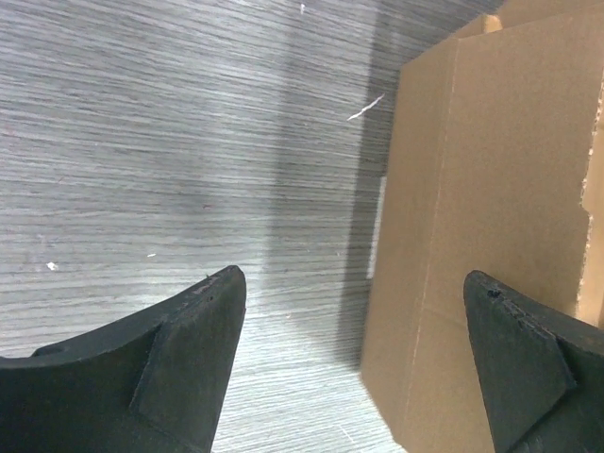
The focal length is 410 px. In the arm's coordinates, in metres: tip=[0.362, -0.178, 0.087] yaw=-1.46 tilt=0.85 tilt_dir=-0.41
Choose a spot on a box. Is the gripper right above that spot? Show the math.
Box: at (576, 106)
Where the gripper would land: (287, 243)
Error right in the image ≈ 0.058 m
Error up in the image ≈ 0.060 m
Image right, in the arm's axes = (cos(yaw), sin(yaw)) = (cos(-1.46), sin(-1.46)) = (0.111, -0.994)
Image up, in the arm's axes = (-sin(yaw), cos(yaw)) = (0.994, 0.111)
Move = error right * image right + error up * image up = 0.058 * (0.111, -0.994) + 0.060 * (0.994, 0.111) = (0.066, -0.051) m
Target = tip + move = (0.362, -0.178) + (0.066, -0.051) = (0.428, -0.229) m
Length of the move = sqrt(0.066^2 + (-0.051)^2) = 0.083 m
Lined up (within 0.02 m)? 0.083 >= 0.02, so no
